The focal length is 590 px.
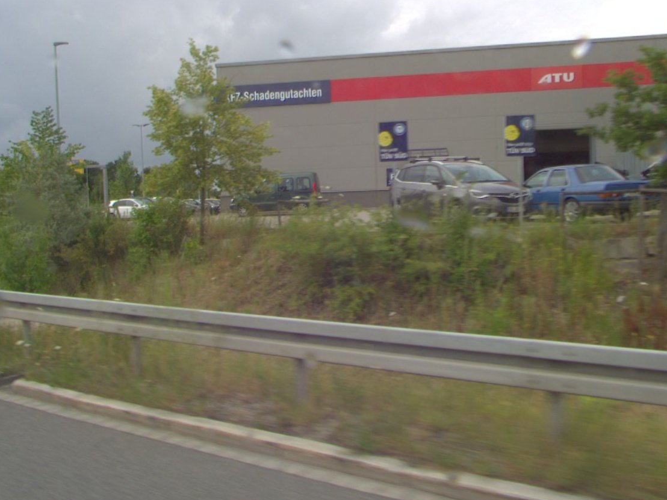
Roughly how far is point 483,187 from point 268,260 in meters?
5.05

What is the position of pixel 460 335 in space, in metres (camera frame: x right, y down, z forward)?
(2.17, 1.40, 10.11)

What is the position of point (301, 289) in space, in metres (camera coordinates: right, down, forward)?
(-0.61, 0.73, 11.51)

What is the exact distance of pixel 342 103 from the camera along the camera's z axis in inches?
1085

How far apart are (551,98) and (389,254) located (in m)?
19.0

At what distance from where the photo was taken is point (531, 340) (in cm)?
973

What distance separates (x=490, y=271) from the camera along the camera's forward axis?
10829 millimetres

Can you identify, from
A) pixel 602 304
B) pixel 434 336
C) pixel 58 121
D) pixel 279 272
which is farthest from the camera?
pixel 58 121

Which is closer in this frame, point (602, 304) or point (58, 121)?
point (602, 304)

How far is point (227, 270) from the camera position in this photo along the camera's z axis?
44.0 feet

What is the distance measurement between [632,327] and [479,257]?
114 inches

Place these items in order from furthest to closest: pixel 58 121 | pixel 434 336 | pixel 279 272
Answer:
pixel 58 121 → pixel 279 272 → pixel 434 336

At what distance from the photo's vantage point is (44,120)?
23.0 metres

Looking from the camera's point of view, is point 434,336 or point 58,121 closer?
point 434,336

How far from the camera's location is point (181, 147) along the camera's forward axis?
13.4m

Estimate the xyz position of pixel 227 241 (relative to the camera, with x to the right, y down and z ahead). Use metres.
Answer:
(-2.83, -0.22, 15.90)

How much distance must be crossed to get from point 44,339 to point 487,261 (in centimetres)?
731

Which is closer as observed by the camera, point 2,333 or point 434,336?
point 2,333

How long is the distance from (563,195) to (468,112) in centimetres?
1566

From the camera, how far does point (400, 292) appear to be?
11.2 metres

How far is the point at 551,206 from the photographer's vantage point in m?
14.4

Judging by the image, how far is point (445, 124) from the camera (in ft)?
88.6

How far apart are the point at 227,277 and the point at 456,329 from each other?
16.8 feet
